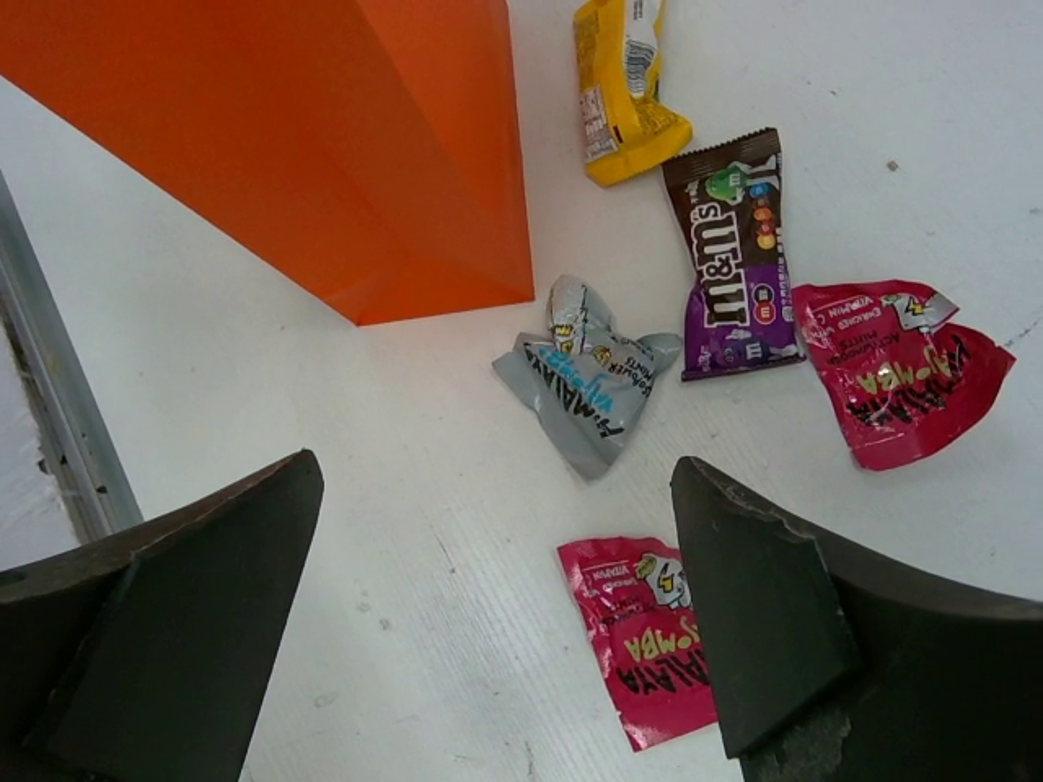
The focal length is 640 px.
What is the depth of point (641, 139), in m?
0.351
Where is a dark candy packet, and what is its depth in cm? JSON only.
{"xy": [726, 186], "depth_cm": 34.2}
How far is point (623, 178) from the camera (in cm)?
36.5
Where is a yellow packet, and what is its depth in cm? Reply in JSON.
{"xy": [631, 131], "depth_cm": 34.9}
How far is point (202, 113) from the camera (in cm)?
20.2
